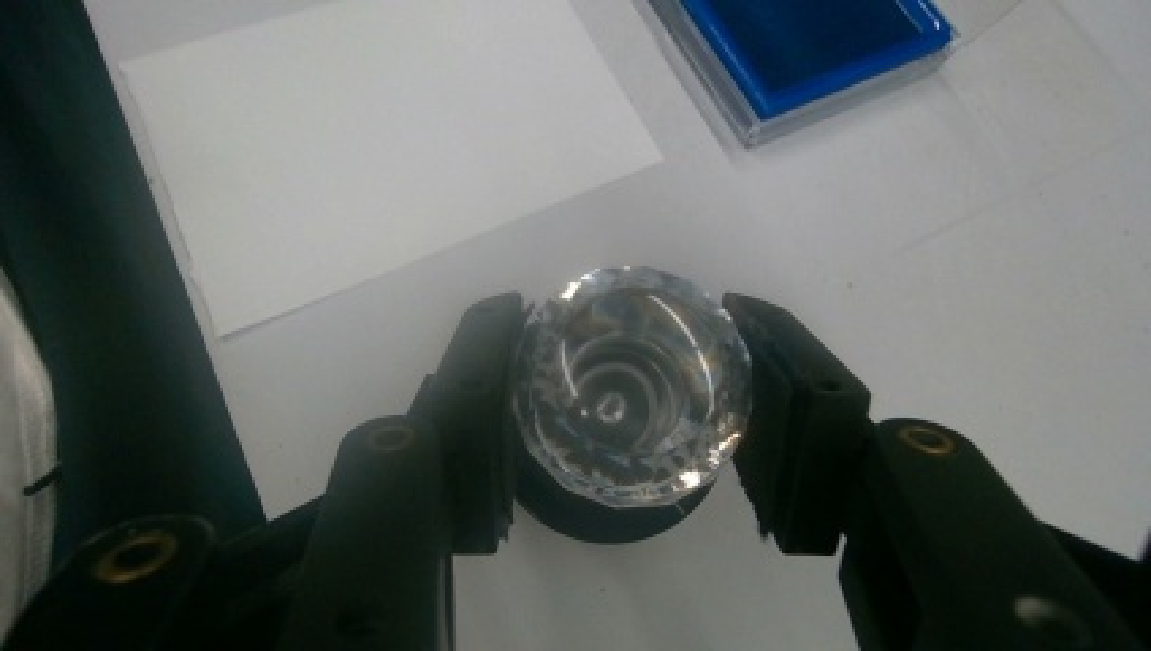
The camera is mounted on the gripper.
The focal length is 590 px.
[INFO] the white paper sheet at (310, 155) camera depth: 19 cm
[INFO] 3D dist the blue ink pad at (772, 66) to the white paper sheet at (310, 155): 16 cm
